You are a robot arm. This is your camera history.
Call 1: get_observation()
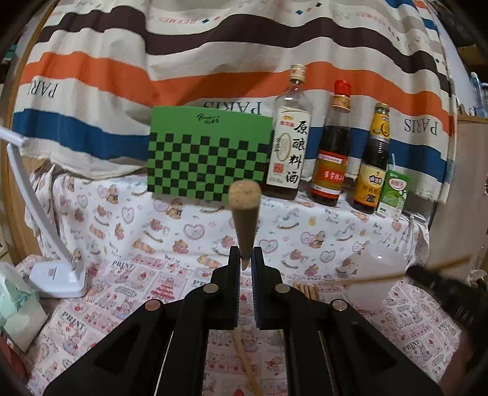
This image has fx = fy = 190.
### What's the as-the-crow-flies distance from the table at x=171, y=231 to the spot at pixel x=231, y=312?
274 millimeters

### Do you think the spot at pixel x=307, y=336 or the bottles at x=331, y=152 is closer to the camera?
the spot at pixel x=307, y=336

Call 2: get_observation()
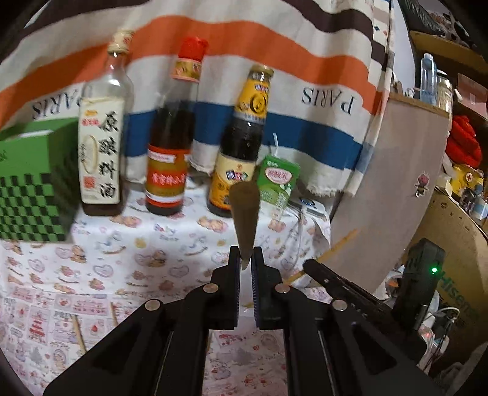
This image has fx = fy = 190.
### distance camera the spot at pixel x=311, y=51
248 millimeters

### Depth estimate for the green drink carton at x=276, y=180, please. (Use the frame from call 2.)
323 millimeters

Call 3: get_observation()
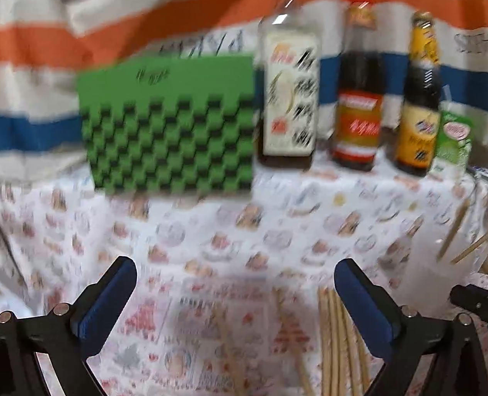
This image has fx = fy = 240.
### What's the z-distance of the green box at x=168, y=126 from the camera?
199 millimeters

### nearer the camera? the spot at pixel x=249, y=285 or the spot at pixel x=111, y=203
the spot at pixel x=111, y=203

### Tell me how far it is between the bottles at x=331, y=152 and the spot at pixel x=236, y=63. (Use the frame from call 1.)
243 millimeters

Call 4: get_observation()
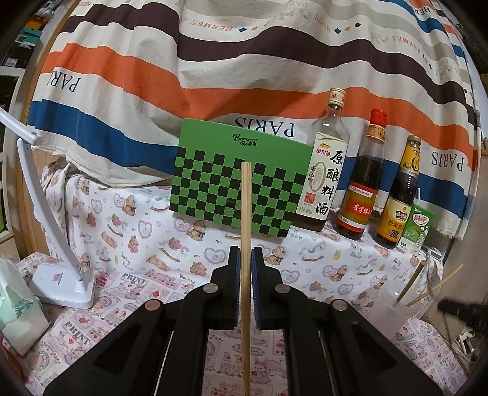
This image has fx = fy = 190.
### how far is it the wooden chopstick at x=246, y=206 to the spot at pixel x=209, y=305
61 millimeters

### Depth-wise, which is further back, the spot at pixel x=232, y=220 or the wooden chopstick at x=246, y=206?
the spot at pixel x=232, y=220

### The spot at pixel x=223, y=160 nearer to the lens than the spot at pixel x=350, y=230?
yes

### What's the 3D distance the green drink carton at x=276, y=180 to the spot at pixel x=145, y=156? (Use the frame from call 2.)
218 millimeters

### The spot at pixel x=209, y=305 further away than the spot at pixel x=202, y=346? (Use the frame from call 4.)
yes

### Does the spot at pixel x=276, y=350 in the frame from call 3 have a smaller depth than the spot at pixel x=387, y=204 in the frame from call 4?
yes

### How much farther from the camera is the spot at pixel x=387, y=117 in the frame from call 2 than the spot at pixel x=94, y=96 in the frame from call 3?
106 millimeters

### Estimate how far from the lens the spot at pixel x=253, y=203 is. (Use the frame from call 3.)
266 millimeters

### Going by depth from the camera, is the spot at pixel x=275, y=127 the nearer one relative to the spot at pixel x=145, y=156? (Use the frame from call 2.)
no

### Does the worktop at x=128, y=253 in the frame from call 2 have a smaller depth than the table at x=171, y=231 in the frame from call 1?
yes

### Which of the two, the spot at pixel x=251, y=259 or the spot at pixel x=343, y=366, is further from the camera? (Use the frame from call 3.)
the spot at pixel x=251, y=259

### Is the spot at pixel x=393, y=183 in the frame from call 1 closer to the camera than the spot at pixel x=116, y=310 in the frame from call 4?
no

